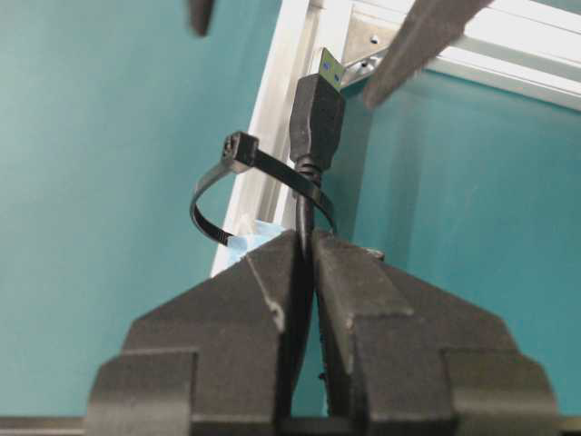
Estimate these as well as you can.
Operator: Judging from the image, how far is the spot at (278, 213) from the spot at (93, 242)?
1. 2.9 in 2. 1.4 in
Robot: 1. 2.9 in
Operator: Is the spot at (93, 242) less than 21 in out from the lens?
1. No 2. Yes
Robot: 2. Yes
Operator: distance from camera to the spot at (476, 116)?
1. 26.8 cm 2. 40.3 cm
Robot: 1. 26.8 cm
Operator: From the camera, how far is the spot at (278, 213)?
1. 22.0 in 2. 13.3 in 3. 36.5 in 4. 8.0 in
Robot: 4. 8.0 in
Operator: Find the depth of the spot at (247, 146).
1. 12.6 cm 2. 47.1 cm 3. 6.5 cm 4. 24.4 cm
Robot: 1. 12.6 cm
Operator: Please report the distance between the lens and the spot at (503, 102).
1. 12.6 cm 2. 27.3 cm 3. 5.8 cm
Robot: 2. 27.3 cm
